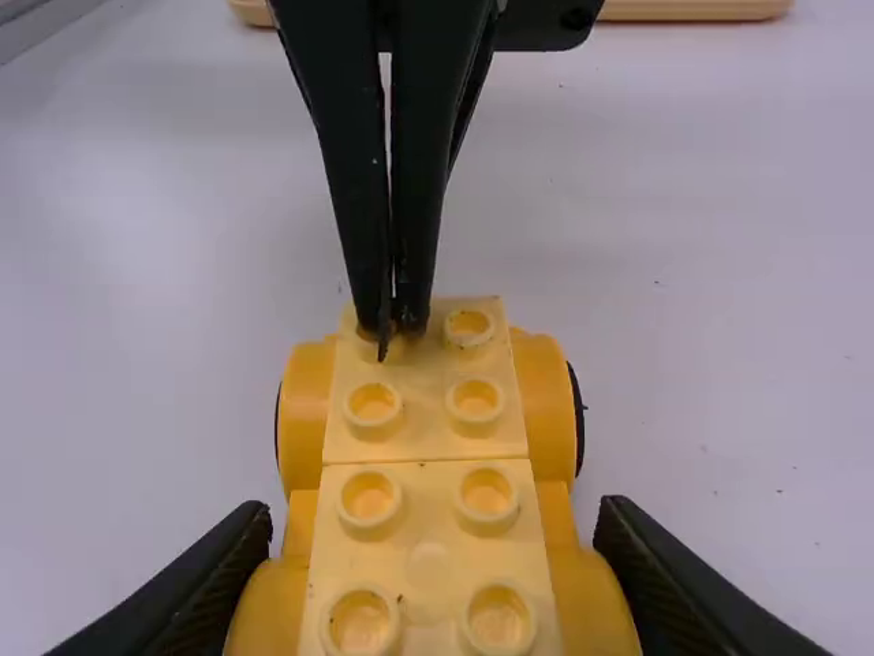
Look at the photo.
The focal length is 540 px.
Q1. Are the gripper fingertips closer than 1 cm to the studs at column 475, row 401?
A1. nope

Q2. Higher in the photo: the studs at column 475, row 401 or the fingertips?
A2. the studs at column 475, row 401

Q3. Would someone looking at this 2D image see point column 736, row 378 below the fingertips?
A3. nope

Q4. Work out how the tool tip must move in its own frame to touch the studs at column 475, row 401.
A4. 0.6 cm to the right, 2.3 cm up, 0.6 cm forward

